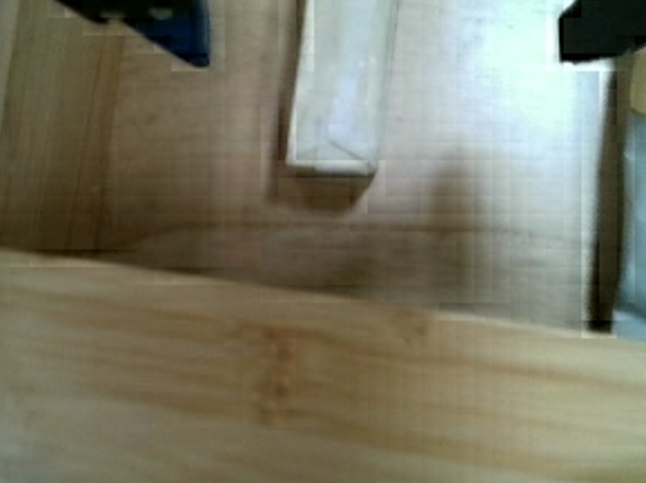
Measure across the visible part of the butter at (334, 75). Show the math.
Physical size ≈ 2.8 cm
Endpoints: (297, 71), (381, 81)
Size in pixels = sqrt((381 - 297)^2 + (81 - 71)^2) = 85 px
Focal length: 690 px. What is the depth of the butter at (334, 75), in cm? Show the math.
Depth = focal length * physical size / size in pixels = 690 * 2.8 / 85 = 22.7 cm
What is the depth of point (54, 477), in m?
0.163
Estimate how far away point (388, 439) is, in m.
0.152
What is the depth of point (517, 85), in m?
0.252
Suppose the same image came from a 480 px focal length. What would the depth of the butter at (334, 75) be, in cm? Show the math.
Depth = focal length * physical size / size in pixels = 480 * 2.8 / 85 = 15.8 cm
